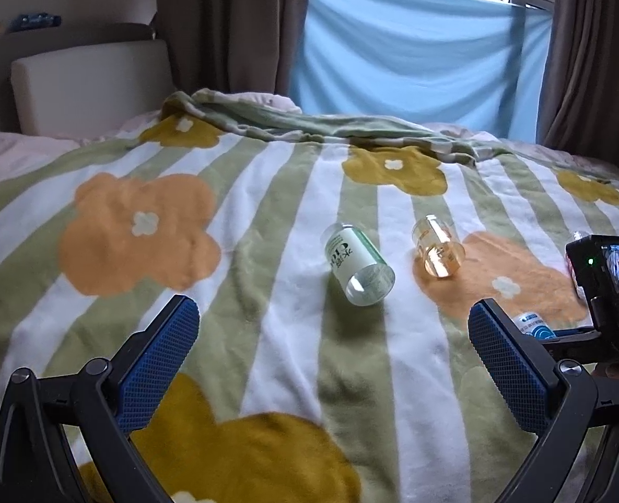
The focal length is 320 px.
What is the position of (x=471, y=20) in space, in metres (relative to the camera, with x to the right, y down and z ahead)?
(0.586, -0.835, 0.841)

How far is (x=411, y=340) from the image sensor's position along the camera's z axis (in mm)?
327

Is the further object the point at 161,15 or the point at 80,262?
the point at 161,15

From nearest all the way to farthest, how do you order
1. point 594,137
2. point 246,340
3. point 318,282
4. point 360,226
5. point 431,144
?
1. point 246,340
2. point 318,282
3. point 360,226
4. point 431,144
5. point 594,137

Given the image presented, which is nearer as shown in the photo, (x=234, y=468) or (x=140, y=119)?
(x=234, y=468)

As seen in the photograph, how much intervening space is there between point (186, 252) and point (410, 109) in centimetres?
98.3

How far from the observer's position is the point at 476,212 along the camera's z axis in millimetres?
528

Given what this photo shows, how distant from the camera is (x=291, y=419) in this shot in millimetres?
251

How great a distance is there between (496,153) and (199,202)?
0.712 metres

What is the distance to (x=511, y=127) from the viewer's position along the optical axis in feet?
3.407

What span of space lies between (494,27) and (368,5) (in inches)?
19.55

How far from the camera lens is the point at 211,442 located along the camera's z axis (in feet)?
0.759

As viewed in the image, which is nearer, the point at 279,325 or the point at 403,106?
the point at 279,325

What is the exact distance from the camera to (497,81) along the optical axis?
95.3 centimetres

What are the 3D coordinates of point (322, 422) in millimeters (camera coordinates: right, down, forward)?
(9, 148, 252)

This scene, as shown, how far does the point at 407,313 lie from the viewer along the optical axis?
1.182 ft

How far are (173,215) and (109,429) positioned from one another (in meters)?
0.459

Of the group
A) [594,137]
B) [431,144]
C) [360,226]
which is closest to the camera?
[360,226]

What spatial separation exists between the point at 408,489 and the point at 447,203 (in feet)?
1.582

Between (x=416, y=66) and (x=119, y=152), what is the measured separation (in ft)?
3.249

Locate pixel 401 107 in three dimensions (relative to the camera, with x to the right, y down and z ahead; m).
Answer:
(0.332, -0.520, 1.058)

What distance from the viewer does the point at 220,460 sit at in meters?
0.220

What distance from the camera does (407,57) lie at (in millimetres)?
955
